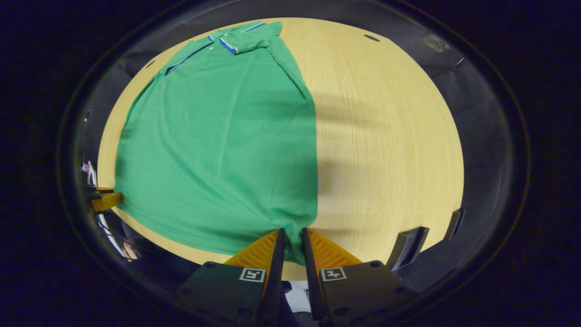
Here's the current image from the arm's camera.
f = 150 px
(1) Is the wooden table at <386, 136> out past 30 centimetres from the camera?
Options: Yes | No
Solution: No
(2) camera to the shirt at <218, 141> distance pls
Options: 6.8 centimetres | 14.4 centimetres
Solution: 14.4 centimetres
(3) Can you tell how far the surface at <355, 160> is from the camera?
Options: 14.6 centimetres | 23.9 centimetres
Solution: 14.6 centimetres
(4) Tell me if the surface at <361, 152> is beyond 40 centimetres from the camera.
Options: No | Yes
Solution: No
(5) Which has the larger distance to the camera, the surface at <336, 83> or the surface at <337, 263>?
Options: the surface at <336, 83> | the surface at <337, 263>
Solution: the surface at <336, 83>
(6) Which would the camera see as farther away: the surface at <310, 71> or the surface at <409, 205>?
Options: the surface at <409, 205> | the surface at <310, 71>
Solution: the surface at <310, 71>
